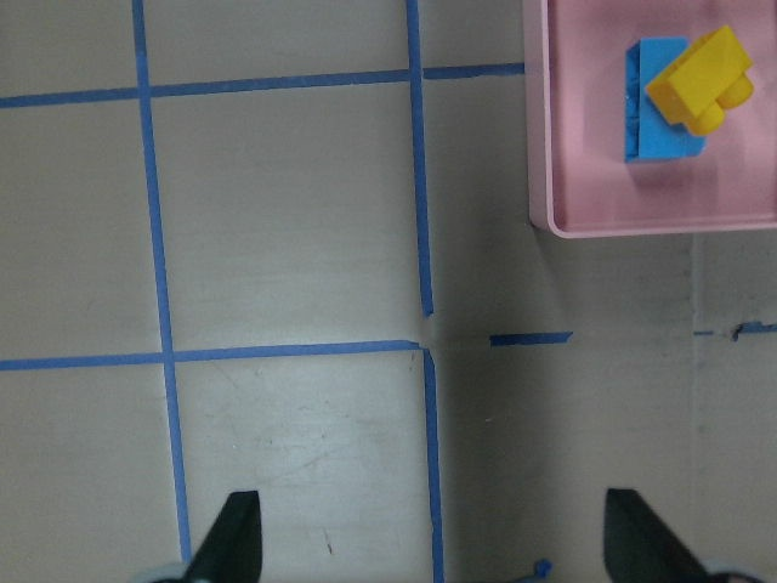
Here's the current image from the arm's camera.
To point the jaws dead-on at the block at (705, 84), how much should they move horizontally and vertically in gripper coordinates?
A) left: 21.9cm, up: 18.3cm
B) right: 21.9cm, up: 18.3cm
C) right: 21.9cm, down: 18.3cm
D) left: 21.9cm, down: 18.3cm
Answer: B) right: 21.9cm, up: 18.3cm
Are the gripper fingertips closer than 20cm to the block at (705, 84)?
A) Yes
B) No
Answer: B) No
